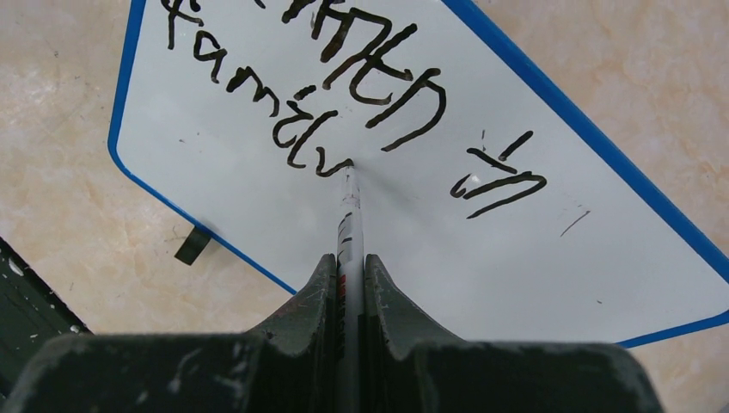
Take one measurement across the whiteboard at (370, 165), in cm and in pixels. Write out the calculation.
Real size ≈ 28.2 cm
Opposite edges: (112, 156), (644, 176)
Apparent size = √((644 - 112)² + (176 - 156)²) = 532 px
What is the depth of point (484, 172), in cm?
15.9
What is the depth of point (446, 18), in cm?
12.7
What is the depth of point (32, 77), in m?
0.25
